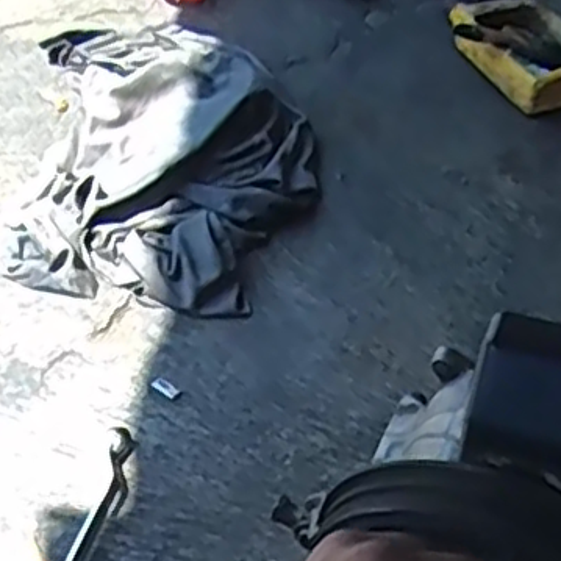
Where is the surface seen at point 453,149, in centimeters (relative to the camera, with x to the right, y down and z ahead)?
(19.9, -15.0, 104.1)

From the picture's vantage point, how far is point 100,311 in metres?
0.846

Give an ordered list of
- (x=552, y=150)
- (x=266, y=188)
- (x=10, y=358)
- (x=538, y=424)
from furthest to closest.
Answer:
(x=552, y=150), (x=266, y=188), (x=10, y=358), (x=538, y=424)

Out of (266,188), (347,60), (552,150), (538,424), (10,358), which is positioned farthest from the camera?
(347,60)

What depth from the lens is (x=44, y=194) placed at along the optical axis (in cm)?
90.9

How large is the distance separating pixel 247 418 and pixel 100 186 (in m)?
0.289

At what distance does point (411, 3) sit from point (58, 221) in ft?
2.016

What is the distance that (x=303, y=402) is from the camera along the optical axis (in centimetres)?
78.0

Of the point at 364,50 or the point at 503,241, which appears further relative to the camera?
the point at 364,50

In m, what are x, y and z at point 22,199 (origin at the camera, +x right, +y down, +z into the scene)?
(-0.258, -0.081, 0.920)

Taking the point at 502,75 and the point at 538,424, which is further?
the point at 502,75

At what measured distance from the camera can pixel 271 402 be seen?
2.550 ft

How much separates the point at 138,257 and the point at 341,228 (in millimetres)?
212

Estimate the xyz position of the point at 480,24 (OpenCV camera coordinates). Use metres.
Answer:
(0.248, -0.317, 1.127)

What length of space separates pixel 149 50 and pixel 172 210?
0.268 meters

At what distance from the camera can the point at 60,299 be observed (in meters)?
0.848

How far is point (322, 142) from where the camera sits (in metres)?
1.019

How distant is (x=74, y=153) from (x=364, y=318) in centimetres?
33.8

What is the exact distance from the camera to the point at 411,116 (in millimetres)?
1089

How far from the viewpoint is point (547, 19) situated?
1151 millimetres

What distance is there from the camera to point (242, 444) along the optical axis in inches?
29.47

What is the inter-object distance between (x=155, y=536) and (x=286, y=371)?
0.613 ft

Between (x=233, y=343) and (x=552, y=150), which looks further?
(x=552, y=150)
